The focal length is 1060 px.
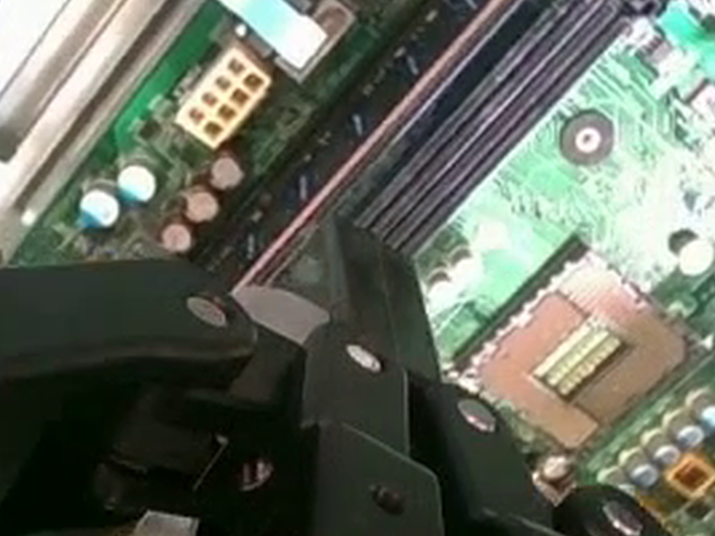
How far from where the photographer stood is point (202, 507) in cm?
10.9

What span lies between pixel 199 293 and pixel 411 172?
0.369ft

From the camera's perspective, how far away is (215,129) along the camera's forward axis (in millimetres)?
213

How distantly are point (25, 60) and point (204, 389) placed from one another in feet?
0.463

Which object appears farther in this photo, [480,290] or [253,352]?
[480,290]

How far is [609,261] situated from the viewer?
9.54 inches

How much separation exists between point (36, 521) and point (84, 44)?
0.489 ft

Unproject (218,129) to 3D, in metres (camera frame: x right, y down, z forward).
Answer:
(-0.028, -0.027, 0.212)

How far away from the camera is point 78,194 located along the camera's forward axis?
0.224m

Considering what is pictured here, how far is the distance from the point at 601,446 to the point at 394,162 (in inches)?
3.66

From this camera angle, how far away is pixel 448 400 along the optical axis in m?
0.126

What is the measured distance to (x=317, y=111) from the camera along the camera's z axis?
215mm

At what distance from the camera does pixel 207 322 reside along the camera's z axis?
0.369 ft

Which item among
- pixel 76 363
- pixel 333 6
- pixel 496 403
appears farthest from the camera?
pixel 496 403

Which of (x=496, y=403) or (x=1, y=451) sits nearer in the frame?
(x=1, y=451)

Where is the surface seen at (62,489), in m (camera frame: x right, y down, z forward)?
(-0.029, 0.021, 0.101)

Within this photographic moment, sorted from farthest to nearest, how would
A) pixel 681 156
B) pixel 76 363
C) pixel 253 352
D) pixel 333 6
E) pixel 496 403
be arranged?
pixel 496 403 → pixel 681 156 → pixel 333 6 → pixel 253 352 → pixel 76 363

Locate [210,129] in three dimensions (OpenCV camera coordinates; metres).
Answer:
(-0.030, -0.028, 0.213)

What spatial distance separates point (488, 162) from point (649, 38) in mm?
41

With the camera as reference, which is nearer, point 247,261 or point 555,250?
point 247,261

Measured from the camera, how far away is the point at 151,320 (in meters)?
0.106

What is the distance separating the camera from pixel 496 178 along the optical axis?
0.759ft

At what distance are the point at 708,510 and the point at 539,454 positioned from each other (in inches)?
2.01
